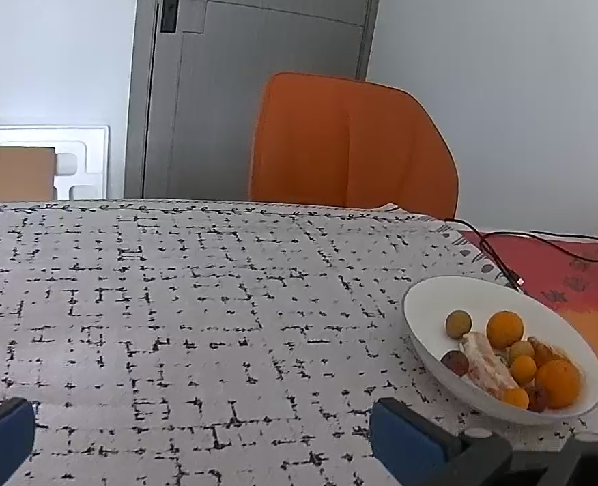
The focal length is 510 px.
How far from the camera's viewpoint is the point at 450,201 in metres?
1.029

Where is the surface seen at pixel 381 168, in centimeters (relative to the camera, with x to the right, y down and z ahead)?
(17.2, -15.3, 102.8)

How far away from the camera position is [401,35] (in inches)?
66.82

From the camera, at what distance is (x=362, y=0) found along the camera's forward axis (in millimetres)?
1807

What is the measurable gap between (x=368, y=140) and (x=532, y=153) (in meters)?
0.485

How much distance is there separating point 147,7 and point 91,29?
203mm

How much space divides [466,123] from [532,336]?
107.0 cm

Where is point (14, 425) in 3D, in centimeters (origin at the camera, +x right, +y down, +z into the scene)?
(-7.0, 4.6, 10.6)

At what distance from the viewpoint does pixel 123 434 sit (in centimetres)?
28.7

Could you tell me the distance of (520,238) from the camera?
806 millimetres

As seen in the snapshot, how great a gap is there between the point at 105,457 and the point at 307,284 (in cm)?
27.7

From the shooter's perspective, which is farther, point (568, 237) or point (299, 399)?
point (568, 237)

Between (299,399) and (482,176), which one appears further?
(482,176)

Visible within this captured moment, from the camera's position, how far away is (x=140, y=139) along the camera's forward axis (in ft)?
5.717

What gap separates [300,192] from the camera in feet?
2.985

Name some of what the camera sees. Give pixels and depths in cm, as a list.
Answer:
- orange chair [353,143]: 100.9 cm
- white bowl [435,304]: 47.6 cm
- patterned tablecloth [142,304]: 41.2 cm

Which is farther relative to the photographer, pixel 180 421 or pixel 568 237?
pixel 568 237

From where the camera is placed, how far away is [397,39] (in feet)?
5.659
